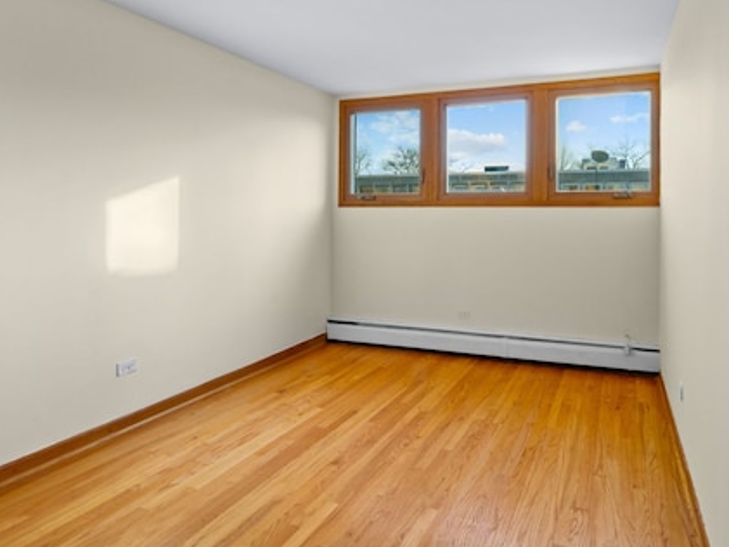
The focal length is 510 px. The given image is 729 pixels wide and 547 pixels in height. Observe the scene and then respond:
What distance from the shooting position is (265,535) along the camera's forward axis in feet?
7.05

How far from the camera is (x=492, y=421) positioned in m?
3.16

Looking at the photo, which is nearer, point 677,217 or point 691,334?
point 691,334

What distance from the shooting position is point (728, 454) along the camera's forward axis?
145 centimetres

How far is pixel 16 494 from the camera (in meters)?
2.66

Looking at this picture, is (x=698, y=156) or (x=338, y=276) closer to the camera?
(x=698, y=156)

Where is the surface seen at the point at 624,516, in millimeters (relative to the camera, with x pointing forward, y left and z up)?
(2057, -1117, -1043)

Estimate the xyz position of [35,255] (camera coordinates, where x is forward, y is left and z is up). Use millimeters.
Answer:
(2867, 1655, 97)

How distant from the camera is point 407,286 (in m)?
5.01

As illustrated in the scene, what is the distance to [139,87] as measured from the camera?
3347 mm

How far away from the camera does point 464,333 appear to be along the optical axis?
4.71 metres

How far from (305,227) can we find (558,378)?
269cm

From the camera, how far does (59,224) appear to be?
296 centimetres

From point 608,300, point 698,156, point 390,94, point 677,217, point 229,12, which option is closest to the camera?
point 698,156

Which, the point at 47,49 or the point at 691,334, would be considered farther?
the point at 47,49

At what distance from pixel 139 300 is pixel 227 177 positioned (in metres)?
1.16

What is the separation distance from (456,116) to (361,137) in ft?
3.50

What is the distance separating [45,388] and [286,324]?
207 cm

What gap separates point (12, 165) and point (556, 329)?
12.8 feet

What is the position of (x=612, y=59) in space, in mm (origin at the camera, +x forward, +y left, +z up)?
(3721, -1946, 1680)

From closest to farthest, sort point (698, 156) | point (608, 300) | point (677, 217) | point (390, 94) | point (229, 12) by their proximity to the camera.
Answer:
1. point (698, 156)
2. point (677, 217)
3. point (229, 12)
4. point (608, 300)
5. point (390, 94)

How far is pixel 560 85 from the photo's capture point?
4.22 meters

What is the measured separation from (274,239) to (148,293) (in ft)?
4.36
